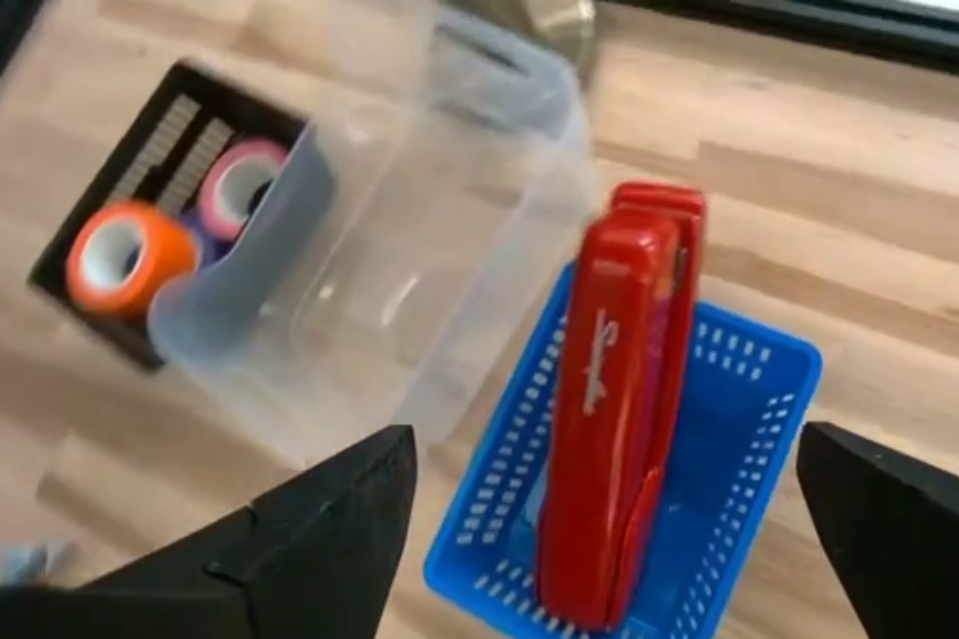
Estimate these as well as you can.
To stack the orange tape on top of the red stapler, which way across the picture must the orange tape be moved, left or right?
right
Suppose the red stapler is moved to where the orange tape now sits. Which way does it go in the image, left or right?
left
